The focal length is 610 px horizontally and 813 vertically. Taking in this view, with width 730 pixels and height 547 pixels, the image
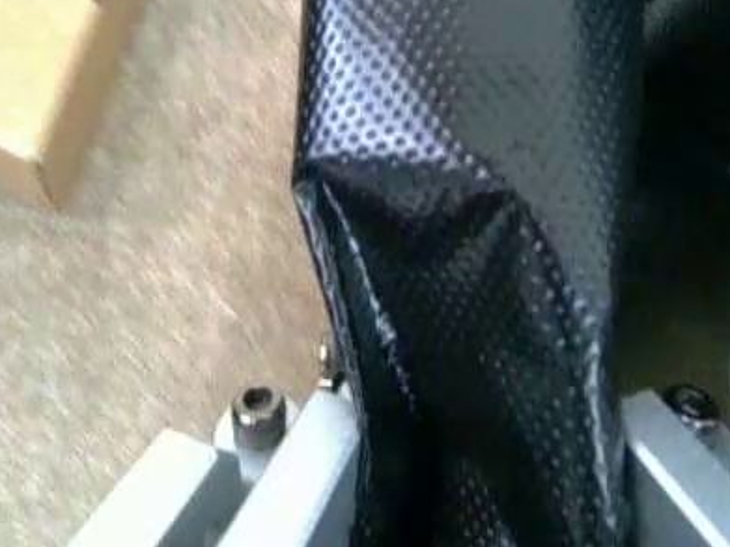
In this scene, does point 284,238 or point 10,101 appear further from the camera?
point 284,238

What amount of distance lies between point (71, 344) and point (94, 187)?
0.061m

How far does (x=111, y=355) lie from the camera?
0.993ft

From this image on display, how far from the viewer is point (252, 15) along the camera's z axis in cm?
36.1

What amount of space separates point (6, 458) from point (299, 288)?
0.150 meters

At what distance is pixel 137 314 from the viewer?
0.310m

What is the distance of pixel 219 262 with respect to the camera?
1.075ft

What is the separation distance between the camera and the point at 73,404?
0.294 metres

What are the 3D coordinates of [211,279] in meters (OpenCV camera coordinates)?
(-0.080, 0.002, 0.325)

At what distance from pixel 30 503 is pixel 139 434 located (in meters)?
0.049

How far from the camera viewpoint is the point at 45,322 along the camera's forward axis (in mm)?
297

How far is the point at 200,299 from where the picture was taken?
1.053ft

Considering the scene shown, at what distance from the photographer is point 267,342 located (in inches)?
12.86

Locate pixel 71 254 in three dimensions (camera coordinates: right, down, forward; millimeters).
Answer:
(-146, -7, 306)

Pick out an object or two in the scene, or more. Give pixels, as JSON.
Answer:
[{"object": "dimpled black film", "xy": [465, 336]}]

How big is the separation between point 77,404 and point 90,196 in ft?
0.258
